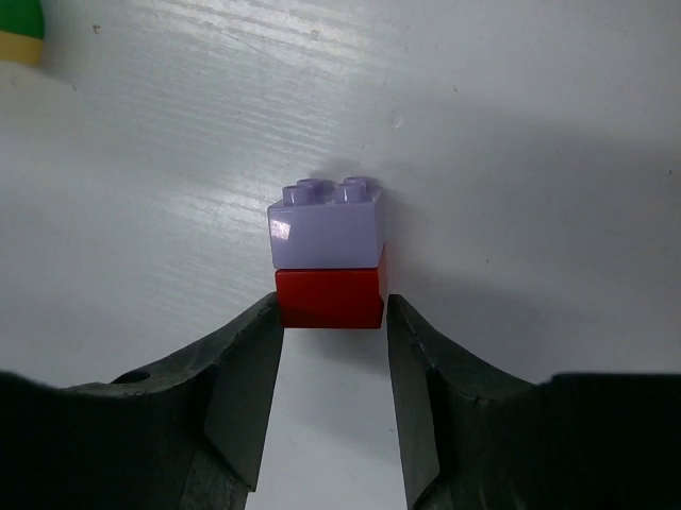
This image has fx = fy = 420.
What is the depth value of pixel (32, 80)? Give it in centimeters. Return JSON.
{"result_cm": 14.8}
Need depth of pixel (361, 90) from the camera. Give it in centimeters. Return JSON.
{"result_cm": 13.3}
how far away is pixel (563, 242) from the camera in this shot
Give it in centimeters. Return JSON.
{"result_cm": 13.8}
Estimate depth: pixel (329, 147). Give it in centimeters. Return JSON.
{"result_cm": 14.0}
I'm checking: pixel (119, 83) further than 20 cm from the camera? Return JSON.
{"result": false}
